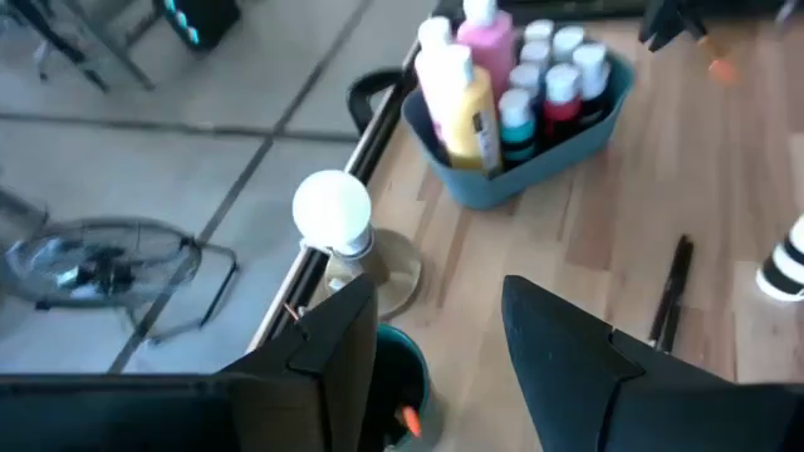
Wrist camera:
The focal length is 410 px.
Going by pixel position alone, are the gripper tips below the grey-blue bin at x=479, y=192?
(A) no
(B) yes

B

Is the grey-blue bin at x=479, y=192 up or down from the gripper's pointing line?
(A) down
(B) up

A

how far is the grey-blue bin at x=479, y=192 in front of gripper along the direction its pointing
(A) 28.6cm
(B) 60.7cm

A

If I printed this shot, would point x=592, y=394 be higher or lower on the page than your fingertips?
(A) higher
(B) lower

B

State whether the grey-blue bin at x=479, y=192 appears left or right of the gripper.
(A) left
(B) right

B

